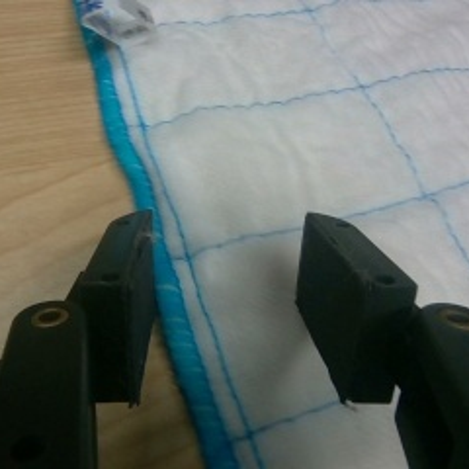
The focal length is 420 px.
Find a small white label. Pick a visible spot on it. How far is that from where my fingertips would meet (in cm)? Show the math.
Where the fingertips would meet: at (228, 259), depth ≈ 11.2 cm
Small white label: at (118, 18), depth ≈ 15.7 cm
Forward = object depth − fingertip depth = 15.7 − 11.2 = 4.5 cm
Right of the fingertips ≈ -3.7 cm
Down from the fingertips ≈ -8.7 cm
Distance = √(forward² + right² + down²) = √(4.5² + (-3.7)² + (-8.7)²) = 10.5 cm
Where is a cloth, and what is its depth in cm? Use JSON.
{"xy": [401, 116], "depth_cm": 14.8}
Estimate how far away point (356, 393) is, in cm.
7.4
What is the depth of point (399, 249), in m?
0.121
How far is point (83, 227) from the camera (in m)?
0.115
